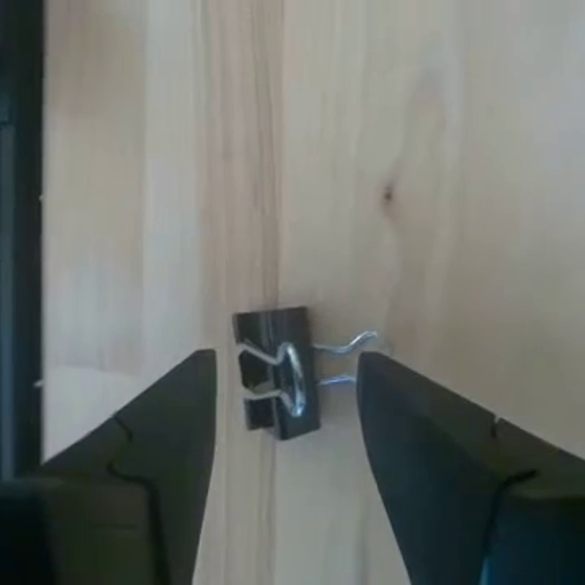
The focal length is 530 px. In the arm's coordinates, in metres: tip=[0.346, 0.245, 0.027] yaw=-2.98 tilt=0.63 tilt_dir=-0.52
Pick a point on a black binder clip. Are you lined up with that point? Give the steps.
Black binder clip: at (277, 350)
Spot straight below the gripper: (351, 364)
Error right in the image ≈ -0.015 m
Error up in the image ≈ 0.005 m
Image right, in the arm's axes = (cos(yaw), sin(yaw)) = (cos(-2.98), sin(-2.98)) = (-0.987, -0.161)
Image up, in the arm's axes = (-sin(yaw), cos(yaw)) = (0.161, -0.987)
Move = error right * image right + error up * image up = -0.015 * (-0.987, -0.161) + 0.005 * (0.161, -0.987) = (0.016, -0.003) m
Goal = tip + move = (0.346, 0.245) + (0.016, -0.003) = (0.362, 0.242) m
Distance to move = sqrt(0.016^2 + (-0.003)^2) = 0.016 m
Lined up (within 0.02 m)? 0.016 < 0.02, so yes
